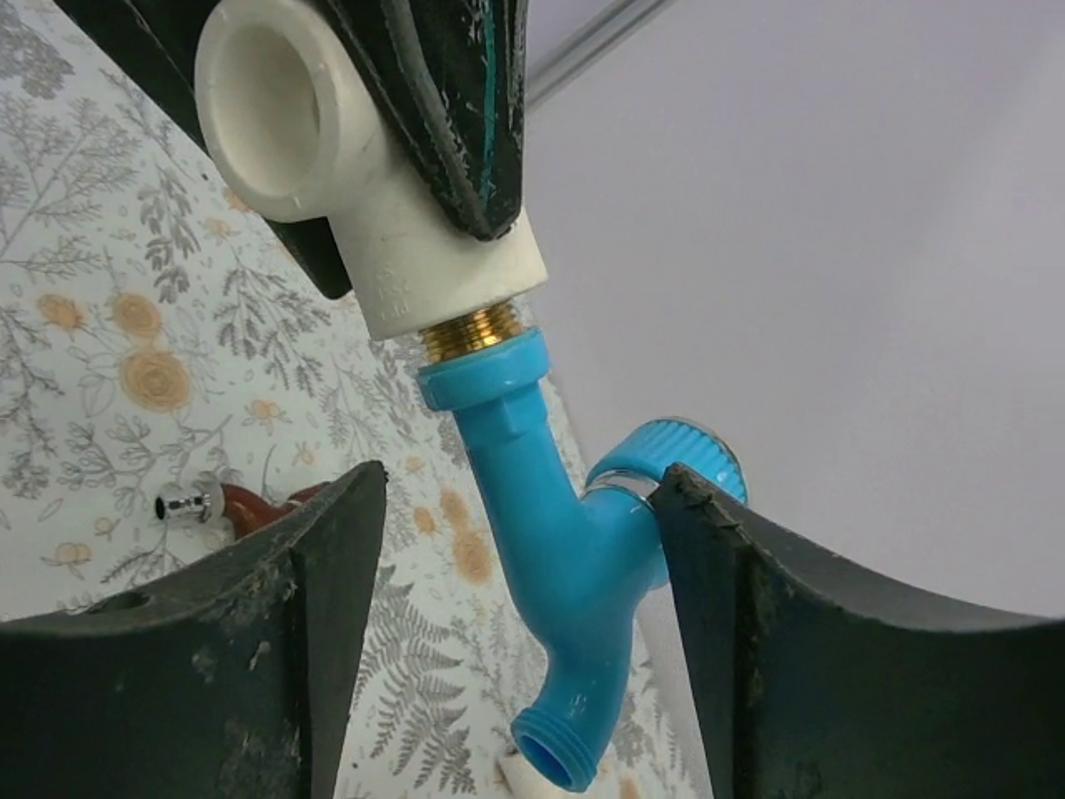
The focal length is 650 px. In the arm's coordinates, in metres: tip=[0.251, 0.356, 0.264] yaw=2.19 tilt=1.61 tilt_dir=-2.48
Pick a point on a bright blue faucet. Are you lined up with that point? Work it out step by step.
Bright blue faucet: pixel (583, 558)
Going straight down, the gripper lands at: (33, 711)
Offset right in the picture ≈ 0.005 m
Offset up in the picture ≈ -0.022 m (measured in the arm's xy plane; from this camera angle, the point appears above the landing spot)
Picture right, in the arm's axes = (cos(yaw), sin(yaw)) = (cos(2.19), sin(2.19)) = (-0.580, 0.814)
Picture up, in the arm's axes = (-sin(yaw), cos(yaw)) = (-0.814, -0.580)
Move = offset right × picture right + offset up × picture up = 0.005 × (-0.580, 0.814) + (-0.022) × (-0.814, -0.580) = (0.015, 0.017) m
Target = tip + move = (0.251, 0.356) + (0.015, 0.017) = (0.266, 0.373) m
Distance to move = √(0.015² + 0.017²) = 0.023 m
Lined up (within 0.02 m)? 0.023 ≥ 0.02, so no
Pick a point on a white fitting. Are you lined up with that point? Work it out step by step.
White fitting: pixel (297, 137)
Going straight down, the gripper lands at: (33, 711)
Offset right in the picture ≈ -0.080 m (measured in the arm's xy plane; from this camera angle, the point appears right of the landing spot)
Offset up in the picture ≈ 0.015 m
Picture right, in the arm's axes = (cos(yaw), sin(yaw)) = (cos(2.19), sin(2.19)) = (-0.580, 0.814)
Picture up, in the arm's axes = (-sin(yaw), cos(yaw)) = (-0.814, -0.580)
Move = offset right × picture right + offset up × picture up = -0.080 × (-0.580, 0.814) + 0.015 × (-0.814, -0.580) = (0.034, -0.074) m
Target = tip + move = (0.251, 0.356) + (0.034, -0.074) = (0.285, 0.282) m
Distance to move = √(0.034² + (-0.074)²) = 0.081 m
Lined up (within 0.02 m)? 0.081 ≥ 0.02, so no
